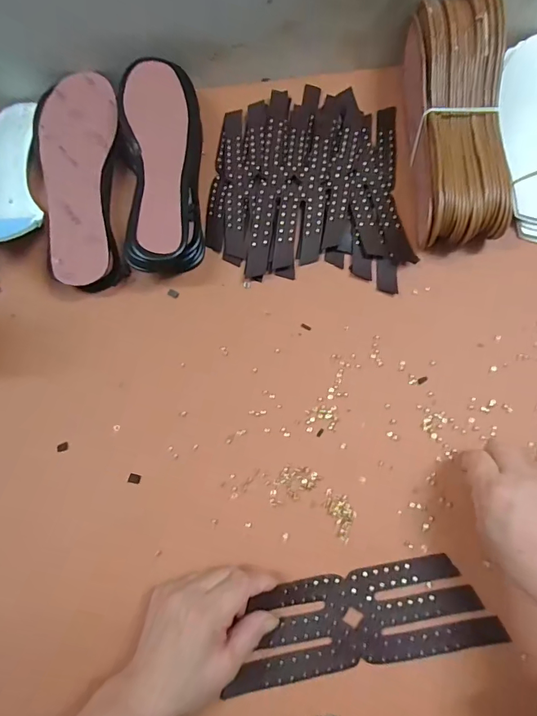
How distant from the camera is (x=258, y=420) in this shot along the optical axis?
15.58 inches

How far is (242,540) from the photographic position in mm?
368

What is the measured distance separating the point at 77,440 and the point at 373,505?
270mm

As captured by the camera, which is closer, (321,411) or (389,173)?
(321,411)

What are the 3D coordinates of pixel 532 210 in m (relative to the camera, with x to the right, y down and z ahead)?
(0.263, -0.146, 0.435)

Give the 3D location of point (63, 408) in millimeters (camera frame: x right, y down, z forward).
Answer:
(-189, 47, 403)

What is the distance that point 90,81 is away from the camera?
0.462 m

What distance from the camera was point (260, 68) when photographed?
1.604ft

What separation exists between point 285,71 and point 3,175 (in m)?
0.324

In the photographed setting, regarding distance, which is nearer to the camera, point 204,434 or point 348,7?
point 204,434

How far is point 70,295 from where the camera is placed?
42.1 cm

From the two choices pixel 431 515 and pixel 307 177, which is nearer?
pixel 431 515

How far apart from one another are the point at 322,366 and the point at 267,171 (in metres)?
0.212

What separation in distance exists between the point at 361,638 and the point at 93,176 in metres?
0.480

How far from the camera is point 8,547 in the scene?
0.373 metres

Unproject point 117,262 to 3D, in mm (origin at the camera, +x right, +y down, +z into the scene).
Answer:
(-151, -96, 438)

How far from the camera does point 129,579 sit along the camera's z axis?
0.363 metres

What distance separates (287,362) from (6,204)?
330mm

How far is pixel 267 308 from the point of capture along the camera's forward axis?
0.426 m

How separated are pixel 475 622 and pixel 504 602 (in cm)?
3.1

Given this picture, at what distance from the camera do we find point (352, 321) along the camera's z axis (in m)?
0.421
